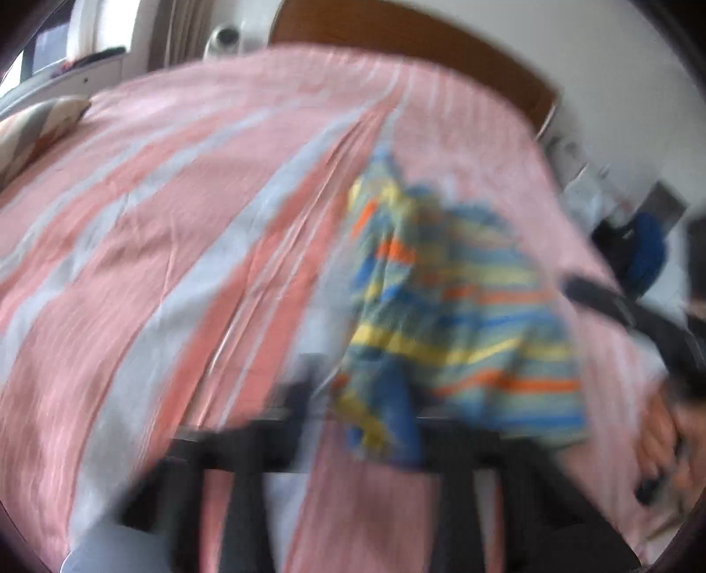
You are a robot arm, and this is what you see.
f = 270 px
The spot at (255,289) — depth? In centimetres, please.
I'd estimate 15.3 centimetres.
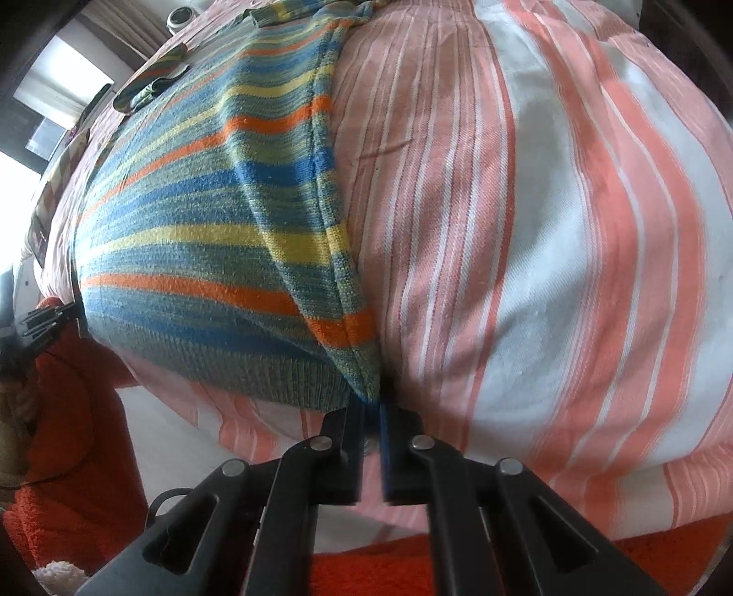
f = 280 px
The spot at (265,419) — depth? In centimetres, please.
I'd estimate 12.3 centimetres.
